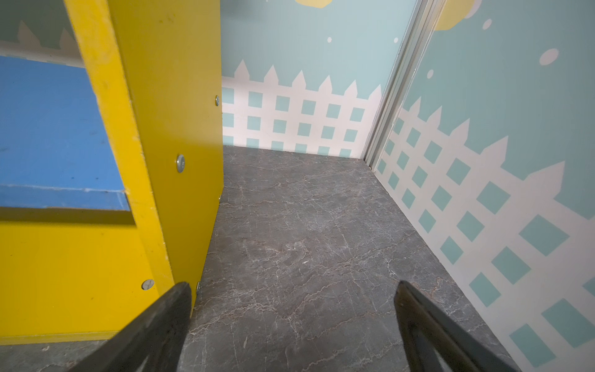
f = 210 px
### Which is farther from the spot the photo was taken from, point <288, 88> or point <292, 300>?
Point <288, 88>.

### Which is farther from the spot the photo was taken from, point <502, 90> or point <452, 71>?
Point <452, 71>.

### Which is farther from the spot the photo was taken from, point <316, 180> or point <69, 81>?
Point <316, 180>.

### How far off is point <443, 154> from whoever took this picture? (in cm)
35.0 centimeters.

